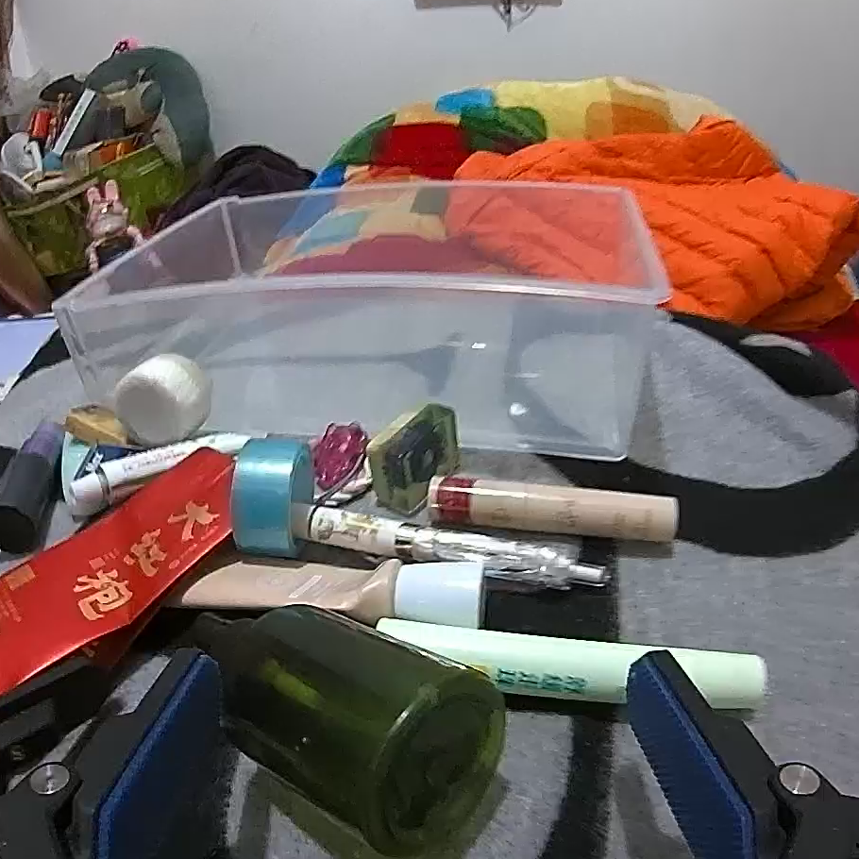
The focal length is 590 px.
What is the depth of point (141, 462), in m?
0.206
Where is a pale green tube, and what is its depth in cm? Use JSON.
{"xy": [583, 674], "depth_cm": 14.2}
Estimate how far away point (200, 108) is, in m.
1.462
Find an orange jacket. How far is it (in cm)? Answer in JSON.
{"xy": [697, 221], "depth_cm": 45.8}
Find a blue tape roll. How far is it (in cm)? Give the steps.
Pixel: (272, 495)
Edge pixels: (269, 557), (276, 437)
Span in pixels = sqrt((276 - 269)**2 + (557 - 437)**2) = 120 px
Actual span ~ 3.8 cm
Distance = focal length * actual span / span in pixels = 590 * 3.8 / 120 = 18.7 cm
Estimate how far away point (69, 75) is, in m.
1.345
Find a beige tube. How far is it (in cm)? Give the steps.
Pixel: (555, 509)
Edge pixels: (428, 498), (679, 521)
Span in pixels = sqrt((679 - 428)**2 + (521 - 498)**2) = 252 px
Actual span ~ 8.4 cm
Distance = focal length * actual span / span in pixels = 590 * 8.4 / 252 = 19.7 cm
